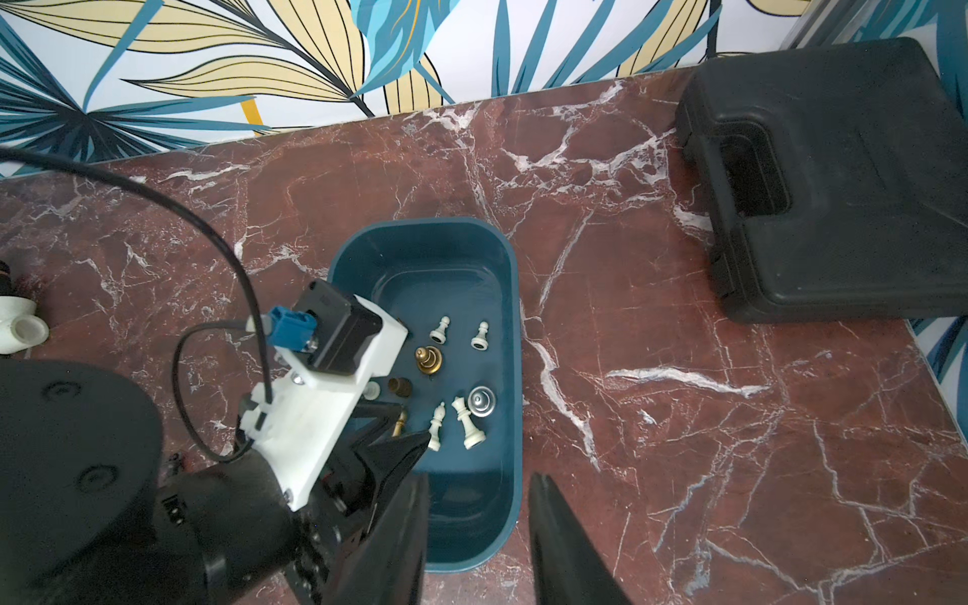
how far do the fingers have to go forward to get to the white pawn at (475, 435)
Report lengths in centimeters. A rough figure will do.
15 centimeters
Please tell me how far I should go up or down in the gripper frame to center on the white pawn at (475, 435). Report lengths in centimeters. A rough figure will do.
down: 14 centimeters
